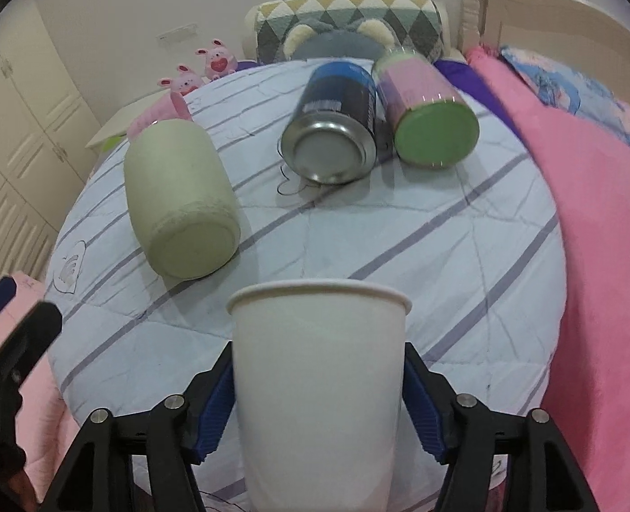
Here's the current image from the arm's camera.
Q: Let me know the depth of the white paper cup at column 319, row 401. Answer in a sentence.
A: The distance between the lens and the white paper cup at column 319, row 401 is 7.1 cm.
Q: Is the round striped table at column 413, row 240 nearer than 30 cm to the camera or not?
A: yep
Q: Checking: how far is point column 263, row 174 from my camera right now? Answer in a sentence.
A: From the viewpoint of this photo, point column 263, row 174 is 21.5 cm away.
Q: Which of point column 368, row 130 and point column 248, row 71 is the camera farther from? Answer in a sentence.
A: Of point column 368, row 130 and point column 248, row 71, the one sitting further away is point column 248, row 71.
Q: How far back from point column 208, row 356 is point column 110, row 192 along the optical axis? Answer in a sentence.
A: Subtracting the depth of point column 208, row 356 from that of point column 110, row 192 gives 11.4 cm.
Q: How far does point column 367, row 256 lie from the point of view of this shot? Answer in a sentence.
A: The z-distance from the camera to point column 367, row 256 is 15.8 cm.
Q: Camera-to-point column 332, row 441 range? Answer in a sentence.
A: The scene depth at point column 332, row 441 is 6.9 cm.
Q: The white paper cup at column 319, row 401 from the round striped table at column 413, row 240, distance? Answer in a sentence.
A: The distance of the white paper cup at column 319, row 401 from the round striped table at column 413, row 240 is about 11.6 cm.
